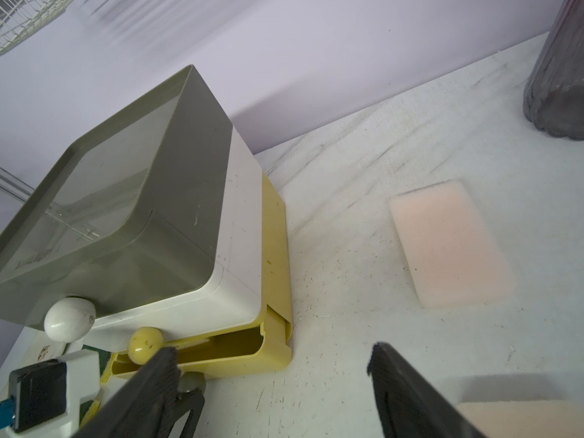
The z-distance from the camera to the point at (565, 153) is twenty-eight centimetres.
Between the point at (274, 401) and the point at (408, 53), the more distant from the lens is the point at (408, 53).
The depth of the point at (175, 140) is seventeen centimetres.
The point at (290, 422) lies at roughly twenty-four centimetres from the camera.
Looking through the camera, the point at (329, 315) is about twenty-eight centimetres away.
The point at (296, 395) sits twenty-five centimetres from the camera.
